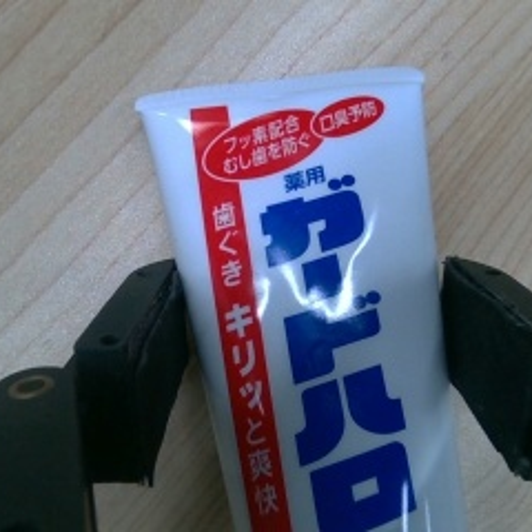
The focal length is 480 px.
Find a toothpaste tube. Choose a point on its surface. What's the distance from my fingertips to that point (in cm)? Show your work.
Where the fingertips would meet: at (305, 298), depth ≈ 11.4 cm
Toothpaste tube: at (315, 322), depth ≈ 8.7 cm
Forward = object depth - fingertip depth = 8.7 - 11.4 = -2.7 cm
Right of the fingertips ≈ 0.0 cm
Down from the fingertips ≈ 0.3 cm
Distance = sqrt(forward^2 + right^2 + down^2) = sqrt((-2.7)^2 + 0.0^2 + 0.3^2) = 2.7 cm
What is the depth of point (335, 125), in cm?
9.6
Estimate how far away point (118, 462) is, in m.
0.069
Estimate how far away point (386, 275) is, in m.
0.092
